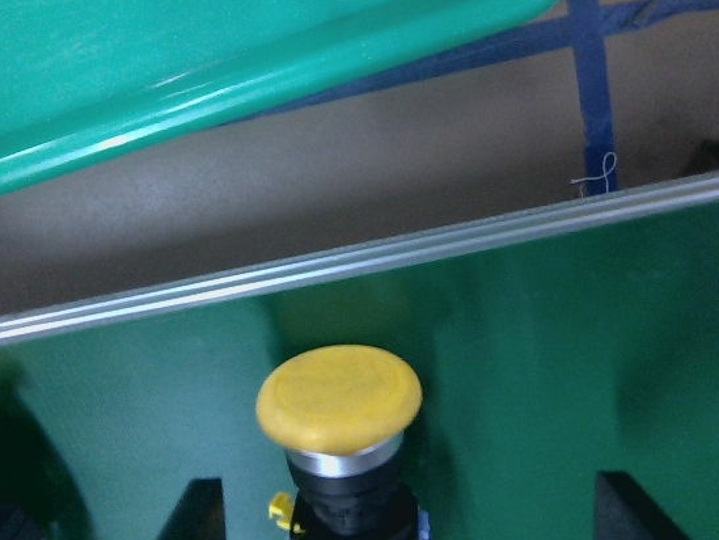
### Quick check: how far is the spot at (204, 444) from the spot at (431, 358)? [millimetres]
~69 mm

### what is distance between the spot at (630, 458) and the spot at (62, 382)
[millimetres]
Somewhere around 158 mm.

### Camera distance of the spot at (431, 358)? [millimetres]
It's 161 mm away.

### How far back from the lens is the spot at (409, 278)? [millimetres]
It's roughly 155 mm from the lens.

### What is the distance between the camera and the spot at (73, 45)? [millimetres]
208 mm, roughly.

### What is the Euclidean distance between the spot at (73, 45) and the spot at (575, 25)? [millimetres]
Around 169 mm.

